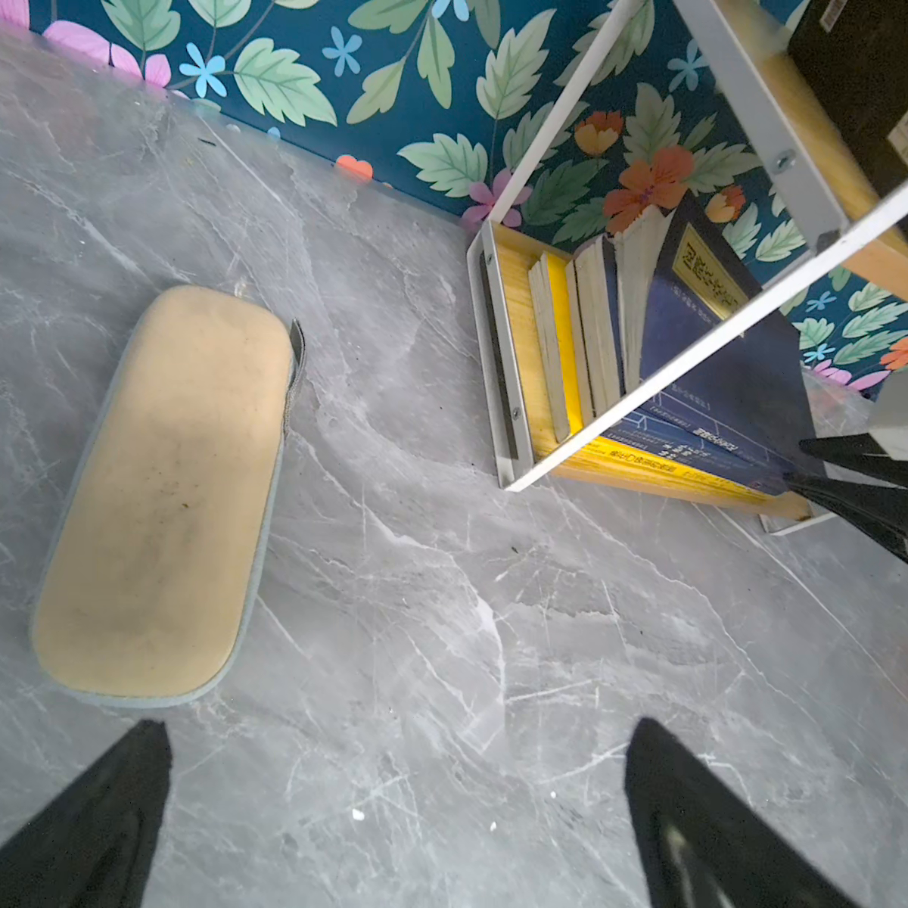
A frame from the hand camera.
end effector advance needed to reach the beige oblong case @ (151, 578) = 9 centimeters.
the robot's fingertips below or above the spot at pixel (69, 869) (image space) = Above.
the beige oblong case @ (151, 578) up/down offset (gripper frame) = Down by 3 centimeters.
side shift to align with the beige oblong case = Left by 9 centimeters.
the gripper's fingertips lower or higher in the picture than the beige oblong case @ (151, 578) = Lower.
